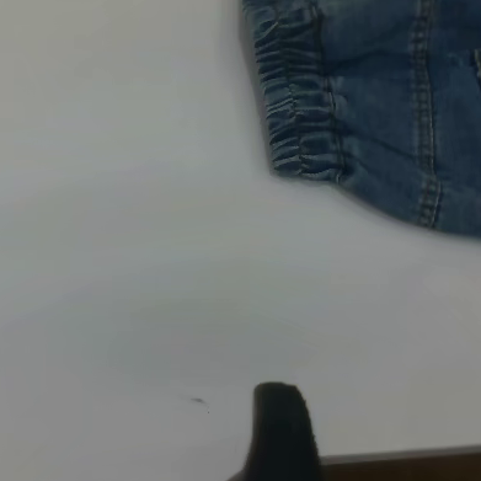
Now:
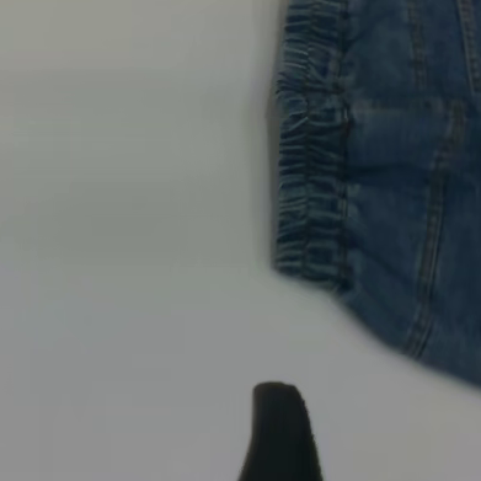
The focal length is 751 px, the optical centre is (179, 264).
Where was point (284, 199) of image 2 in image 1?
[270, 103]
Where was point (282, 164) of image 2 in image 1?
[262, 72]
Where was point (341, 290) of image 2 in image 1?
[344, 176]
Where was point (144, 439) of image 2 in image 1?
[174, 351]
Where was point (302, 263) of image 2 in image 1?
[299, 158]
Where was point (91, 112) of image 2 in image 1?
[71, 64]
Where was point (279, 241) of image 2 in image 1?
[273, 142]
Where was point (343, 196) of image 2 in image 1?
[328, 89]
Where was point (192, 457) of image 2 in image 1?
[225, 359]
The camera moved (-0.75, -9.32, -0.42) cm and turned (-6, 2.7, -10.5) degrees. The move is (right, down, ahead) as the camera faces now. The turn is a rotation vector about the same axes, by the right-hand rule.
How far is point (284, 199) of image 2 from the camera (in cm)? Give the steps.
In image 1: (270, 103)
Lens distortion: small
Corrected for the turn = (270, 103) rotated by (6, -2.7, 10.5) degrees = (272, 37)
Shift in y = 37 - 199 = -162 px
Pixels from centre = 37 - 264 = -227 px
Depth = (focal length · move down - pixels from centre · move ahead) / shift = (751 · (-9.32) - (-227) · (-0.42)) / (-162) = (-6999.32 - 95.34) / (-162) = -7094.66 / (-162) = 43.8 cm
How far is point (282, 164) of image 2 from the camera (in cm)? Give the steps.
In image 1: (262, 72)
Lens distortion: small
Corrected for the turn = (262, 72) rotated by (6, -2.7, 10.5) degrees = (270, 3)
Shift in y = 3 - 164 = -161 px
Pixels from centre = 3 - 264 = -261 px
Depth = (focal length · move down - pixels from centre · move ahead) / shift = (751 · (-9.32) - (-261) · (-0.42)) / (-161) = (-6999.32 - 109.62) / (-161) = -7108.94 / (-161) = 44.2 cm
